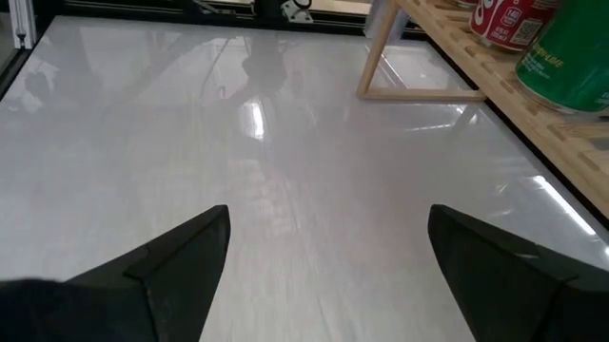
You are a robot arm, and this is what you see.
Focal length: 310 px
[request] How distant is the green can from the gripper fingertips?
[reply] 21.3 centimeters.
